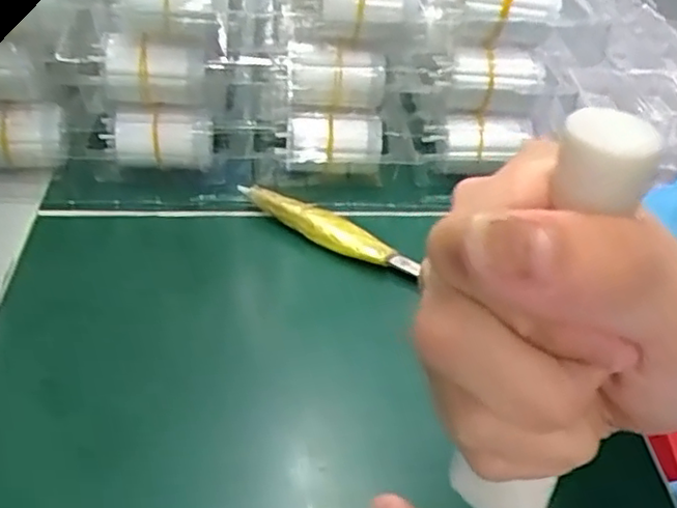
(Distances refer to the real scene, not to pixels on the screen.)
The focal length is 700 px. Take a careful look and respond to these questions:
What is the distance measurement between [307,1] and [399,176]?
0.121 m

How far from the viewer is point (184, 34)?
0.384 m

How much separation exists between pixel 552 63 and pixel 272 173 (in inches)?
7.08

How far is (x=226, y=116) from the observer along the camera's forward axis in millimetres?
412

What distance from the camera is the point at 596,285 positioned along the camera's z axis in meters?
0.133

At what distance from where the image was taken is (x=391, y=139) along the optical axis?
16.54 inches

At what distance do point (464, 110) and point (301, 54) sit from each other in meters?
0.105

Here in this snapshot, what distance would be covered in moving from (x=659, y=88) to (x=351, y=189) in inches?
17.11

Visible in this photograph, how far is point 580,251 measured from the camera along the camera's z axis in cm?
13.4

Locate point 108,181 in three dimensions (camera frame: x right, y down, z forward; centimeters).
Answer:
(-13.7, -4.3, 41.6)

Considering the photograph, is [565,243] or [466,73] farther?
[466,73]

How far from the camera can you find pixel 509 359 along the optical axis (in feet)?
0.496

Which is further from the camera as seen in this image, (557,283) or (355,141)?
(355,141)

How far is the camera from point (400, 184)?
0.436 meters

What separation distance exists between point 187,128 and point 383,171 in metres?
0.122

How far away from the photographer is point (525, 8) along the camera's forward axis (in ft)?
1.282

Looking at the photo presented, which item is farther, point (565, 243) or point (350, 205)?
point (350, 205)

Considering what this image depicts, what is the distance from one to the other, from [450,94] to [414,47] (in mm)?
36

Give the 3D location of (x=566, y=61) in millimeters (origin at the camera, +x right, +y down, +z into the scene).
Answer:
(134, -113, 408)

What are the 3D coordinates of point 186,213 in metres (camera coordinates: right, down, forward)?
(-0.088, -0.024, 0.405)

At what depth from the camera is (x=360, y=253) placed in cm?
37.5
